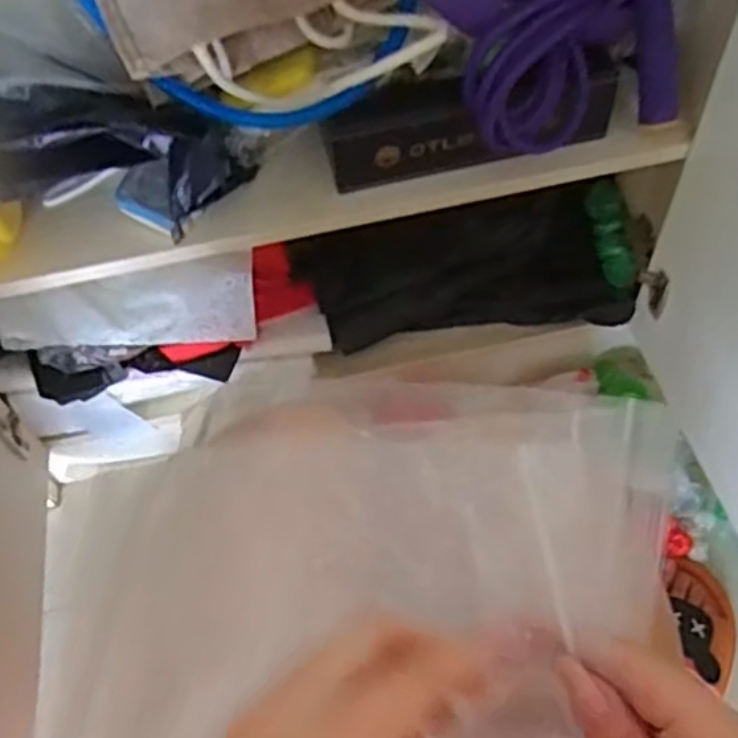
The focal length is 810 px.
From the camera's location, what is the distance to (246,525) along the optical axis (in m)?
0.400

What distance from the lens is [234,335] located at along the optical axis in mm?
790

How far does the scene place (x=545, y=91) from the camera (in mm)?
653

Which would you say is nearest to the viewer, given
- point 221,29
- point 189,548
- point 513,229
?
point 189,548

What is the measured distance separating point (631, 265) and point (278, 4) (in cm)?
47.3

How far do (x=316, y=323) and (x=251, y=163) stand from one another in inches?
8.66

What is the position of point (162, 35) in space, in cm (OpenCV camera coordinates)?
(-15.0, -24.2, 60.4)

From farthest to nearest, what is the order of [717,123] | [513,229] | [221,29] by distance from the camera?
[513,229]
[717,123]
[221,29]

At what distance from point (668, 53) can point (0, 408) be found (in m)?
0.702

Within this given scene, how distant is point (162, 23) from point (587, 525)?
494 millimetres

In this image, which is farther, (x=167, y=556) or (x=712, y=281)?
(x=712, y=281)

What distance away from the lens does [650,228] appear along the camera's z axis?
34.40 inches

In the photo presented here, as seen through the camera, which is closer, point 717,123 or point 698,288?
point 717,123

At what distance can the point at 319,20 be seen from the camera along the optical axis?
2.126ft

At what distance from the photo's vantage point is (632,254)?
2.906ft

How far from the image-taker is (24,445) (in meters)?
0.828

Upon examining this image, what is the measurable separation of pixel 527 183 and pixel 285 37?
0.785ft

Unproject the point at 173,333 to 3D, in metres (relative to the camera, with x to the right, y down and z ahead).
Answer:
(-0.191, -0.033, 0.796)

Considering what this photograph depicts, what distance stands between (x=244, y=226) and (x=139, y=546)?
34.5cm

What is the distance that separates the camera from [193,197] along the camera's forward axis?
65.6 cm

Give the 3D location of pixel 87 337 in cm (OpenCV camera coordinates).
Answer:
(-27.1, -2.9, 78.5)

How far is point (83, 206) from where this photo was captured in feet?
2.438
